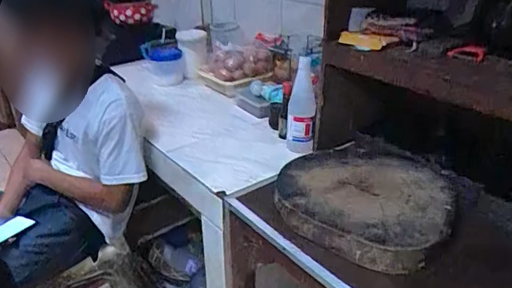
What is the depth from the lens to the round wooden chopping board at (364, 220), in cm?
94.0
